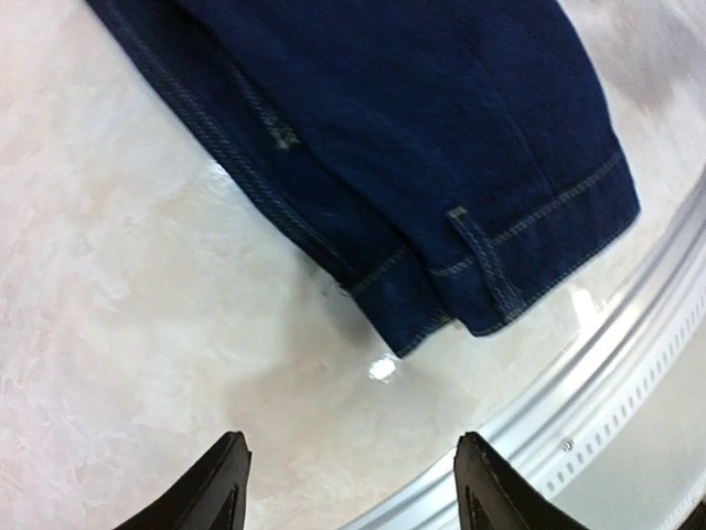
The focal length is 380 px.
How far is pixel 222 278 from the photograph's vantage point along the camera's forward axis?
173 mm

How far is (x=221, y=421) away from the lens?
0.18 m

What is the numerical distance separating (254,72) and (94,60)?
9.6cm

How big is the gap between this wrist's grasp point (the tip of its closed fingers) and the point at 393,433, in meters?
0.12

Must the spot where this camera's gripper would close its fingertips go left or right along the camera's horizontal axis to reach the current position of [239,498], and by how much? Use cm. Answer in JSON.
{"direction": "left", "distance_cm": 2.9}

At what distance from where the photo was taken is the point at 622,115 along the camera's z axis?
0.688ft

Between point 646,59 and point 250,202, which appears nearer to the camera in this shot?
point 250,202

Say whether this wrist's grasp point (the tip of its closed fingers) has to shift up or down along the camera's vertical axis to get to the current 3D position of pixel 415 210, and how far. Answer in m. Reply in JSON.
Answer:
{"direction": "up", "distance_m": 0.073}

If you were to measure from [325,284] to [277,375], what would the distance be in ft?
0.18

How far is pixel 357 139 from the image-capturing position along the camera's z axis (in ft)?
0.50

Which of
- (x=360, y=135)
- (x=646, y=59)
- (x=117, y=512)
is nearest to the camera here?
(x=360, y=135)

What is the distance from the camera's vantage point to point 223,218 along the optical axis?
170 mm

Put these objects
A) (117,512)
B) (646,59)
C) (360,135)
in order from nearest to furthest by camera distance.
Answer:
(360,135) < (117,512) < (646,59)

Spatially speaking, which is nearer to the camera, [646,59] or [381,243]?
[381,243]

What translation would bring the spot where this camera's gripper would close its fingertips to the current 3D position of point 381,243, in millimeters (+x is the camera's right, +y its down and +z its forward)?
(13, -60, 73)

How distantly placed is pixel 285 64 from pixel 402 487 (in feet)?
0.80

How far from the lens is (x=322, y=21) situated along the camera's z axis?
0.15 m

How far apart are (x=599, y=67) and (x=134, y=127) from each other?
0.29 meters

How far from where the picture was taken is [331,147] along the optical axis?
0.15m

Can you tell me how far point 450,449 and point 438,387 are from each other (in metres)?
0.05

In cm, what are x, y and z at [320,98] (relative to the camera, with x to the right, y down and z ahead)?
(-1.3, -6.8, 15.0)

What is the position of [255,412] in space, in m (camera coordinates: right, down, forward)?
(-0.050, 0.081, 0.183)

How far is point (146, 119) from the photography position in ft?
0.51

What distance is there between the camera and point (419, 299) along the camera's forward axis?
0.17 m

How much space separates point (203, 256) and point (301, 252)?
0.156 ft

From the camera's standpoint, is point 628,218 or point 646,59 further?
point 646,59

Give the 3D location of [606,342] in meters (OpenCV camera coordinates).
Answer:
(0.188, 0.062, 0.228)
